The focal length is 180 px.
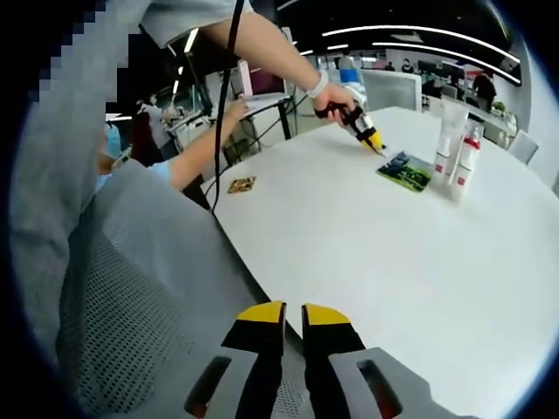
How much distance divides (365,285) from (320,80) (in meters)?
0.388

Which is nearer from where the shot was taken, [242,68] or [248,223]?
[248,223]

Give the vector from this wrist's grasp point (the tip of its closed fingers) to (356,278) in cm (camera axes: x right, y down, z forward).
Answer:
(7.2, 1.9, 8.9)

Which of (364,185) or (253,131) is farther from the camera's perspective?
(253,131)

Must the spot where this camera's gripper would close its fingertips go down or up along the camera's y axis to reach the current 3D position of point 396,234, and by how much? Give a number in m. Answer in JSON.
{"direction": "up", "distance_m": 0.032}

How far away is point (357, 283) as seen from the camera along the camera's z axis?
0.692ft

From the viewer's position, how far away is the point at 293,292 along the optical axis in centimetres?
22.1

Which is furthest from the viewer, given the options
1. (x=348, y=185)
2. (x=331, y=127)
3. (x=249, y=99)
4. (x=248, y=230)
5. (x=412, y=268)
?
(x=249, y=99)

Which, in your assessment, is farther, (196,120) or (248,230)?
(196,120)

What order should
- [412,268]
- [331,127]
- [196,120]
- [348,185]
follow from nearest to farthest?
[412,268] < [348,185] < [331,127] < [196,120]

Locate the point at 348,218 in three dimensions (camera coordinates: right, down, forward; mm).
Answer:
(92, -1, 291)

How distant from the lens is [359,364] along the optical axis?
4.9 cm

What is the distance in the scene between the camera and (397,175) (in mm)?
342

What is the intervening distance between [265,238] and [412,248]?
9.04 inches

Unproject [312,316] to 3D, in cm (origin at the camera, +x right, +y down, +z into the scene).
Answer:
(1.1, 5.3, 9.0)

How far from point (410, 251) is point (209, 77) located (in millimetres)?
6334

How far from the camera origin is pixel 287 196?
36.4 centimetres

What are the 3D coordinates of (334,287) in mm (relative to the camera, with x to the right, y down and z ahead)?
(53, 85, 214)

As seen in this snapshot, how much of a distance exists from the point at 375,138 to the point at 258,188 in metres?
0.310

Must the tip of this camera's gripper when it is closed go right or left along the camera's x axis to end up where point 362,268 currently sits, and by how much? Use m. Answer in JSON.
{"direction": "right", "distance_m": 0.081}

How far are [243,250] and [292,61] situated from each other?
0.367 metres

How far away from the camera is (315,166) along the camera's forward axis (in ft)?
1.409

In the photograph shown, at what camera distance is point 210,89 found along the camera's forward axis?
4.246 metres

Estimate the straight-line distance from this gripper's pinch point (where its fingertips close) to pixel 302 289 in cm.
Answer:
10.0

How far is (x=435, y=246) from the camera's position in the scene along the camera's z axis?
214mm

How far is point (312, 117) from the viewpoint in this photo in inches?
130.12

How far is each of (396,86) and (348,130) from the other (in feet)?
2.916
